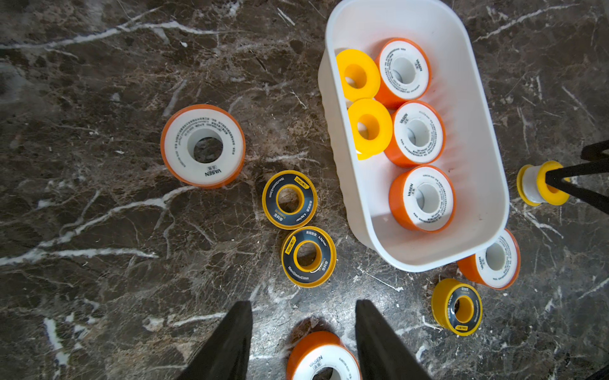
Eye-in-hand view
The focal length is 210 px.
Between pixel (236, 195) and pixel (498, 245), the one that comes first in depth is pixel (236, 195).
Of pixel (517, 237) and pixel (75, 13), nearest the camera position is pixel (75, 13).
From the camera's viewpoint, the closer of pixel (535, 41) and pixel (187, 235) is pixel (187, 235).
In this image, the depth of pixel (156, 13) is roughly 0.219 m.
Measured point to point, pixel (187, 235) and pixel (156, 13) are 0.216 m apart.
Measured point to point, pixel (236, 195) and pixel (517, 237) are 0.383 m apart.
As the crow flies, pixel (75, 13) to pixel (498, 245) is 0.513 m.
